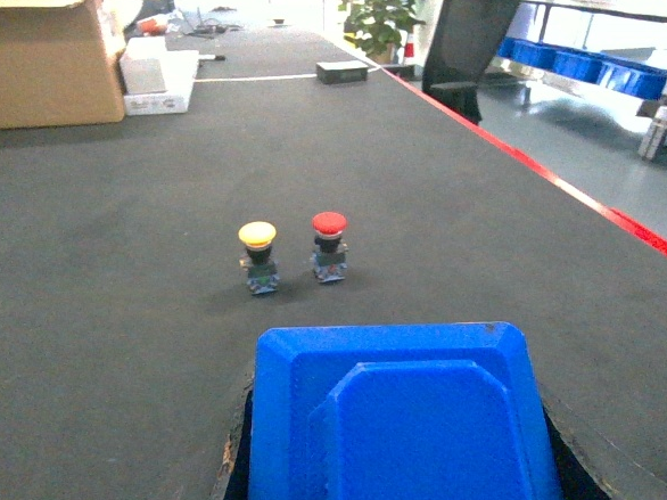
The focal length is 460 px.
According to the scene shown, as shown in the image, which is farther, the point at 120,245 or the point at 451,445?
the point at 120,245

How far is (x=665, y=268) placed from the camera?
1.898 feet

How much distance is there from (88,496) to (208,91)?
1.121 m

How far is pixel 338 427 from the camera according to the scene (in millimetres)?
64

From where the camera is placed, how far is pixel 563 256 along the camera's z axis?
599 millimetres

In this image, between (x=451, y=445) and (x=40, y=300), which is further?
(x=40, y=300)

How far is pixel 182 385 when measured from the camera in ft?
1.356

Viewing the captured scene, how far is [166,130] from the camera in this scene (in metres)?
1.002

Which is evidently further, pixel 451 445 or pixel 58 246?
pixel 58 246

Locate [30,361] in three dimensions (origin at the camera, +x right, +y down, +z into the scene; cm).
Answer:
(-29.2, 10.8, 43.8)

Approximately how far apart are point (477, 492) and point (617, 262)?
2.061ft

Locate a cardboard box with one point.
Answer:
[40, 58]

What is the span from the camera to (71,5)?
33.11 inches

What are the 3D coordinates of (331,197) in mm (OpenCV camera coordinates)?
(-3, -83, 741)

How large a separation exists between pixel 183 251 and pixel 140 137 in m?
0.483

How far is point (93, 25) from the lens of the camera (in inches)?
36.86

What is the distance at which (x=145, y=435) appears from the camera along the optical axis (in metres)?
0.370

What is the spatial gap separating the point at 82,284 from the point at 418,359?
0.564 meters
